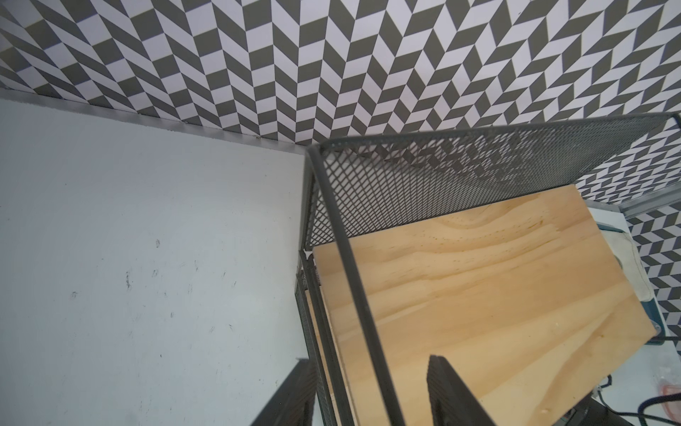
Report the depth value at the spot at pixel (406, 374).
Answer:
Roughly 14.9 cm
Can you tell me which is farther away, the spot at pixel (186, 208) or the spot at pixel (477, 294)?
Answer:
The spot at pixel (186, 208)
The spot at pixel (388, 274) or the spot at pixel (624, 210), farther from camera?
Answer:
The spot at pixel (624, 210)
